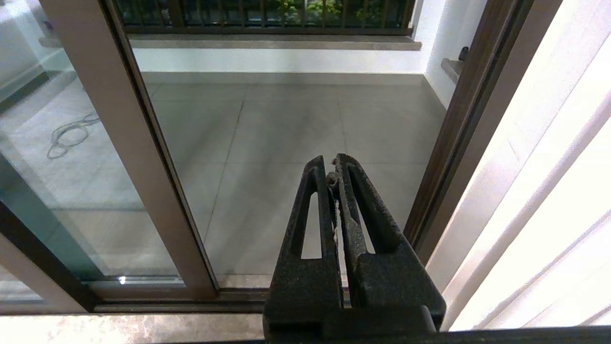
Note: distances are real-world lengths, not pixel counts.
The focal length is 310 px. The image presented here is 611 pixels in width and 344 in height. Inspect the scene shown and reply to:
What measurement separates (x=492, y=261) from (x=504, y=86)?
0.363 meters

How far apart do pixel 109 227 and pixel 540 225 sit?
959 mm

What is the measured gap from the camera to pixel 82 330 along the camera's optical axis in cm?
98.7

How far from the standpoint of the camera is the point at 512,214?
55.8 centimetres

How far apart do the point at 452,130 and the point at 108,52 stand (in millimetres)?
620

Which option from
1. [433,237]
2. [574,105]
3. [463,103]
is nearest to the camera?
[574,105]

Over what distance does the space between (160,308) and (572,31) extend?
1.201m

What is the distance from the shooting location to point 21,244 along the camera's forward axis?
802 mm

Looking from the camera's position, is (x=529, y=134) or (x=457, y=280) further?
(x=457, y=280)

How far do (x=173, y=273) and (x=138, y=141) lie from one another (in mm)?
578

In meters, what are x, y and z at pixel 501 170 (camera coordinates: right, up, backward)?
(0.343, 0.005, -0.544)

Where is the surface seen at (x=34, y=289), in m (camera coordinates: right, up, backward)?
(-0.866, -0.366, -0.959)

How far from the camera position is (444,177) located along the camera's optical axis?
27.29 inches

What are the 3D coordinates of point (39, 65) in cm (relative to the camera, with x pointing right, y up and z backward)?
(-41.3, 16.7, -46.6)

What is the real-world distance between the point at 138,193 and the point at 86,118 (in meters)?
0.194

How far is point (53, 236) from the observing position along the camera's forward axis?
2.754 ft

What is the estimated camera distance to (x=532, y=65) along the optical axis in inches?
17.34

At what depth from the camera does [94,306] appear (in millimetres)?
1071

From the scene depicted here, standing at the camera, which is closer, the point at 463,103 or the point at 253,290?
the point at 463,103

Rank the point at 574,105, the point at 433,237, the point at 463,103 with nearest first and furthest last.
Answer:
the point at 574,105
the point at 463,103
the point at 433,237

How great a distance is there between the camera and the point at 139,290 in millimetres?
1011

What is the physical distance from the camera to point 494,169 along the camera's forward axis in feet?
1.846

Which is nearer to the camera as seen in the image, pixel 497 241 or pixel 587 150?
pixel 587 150
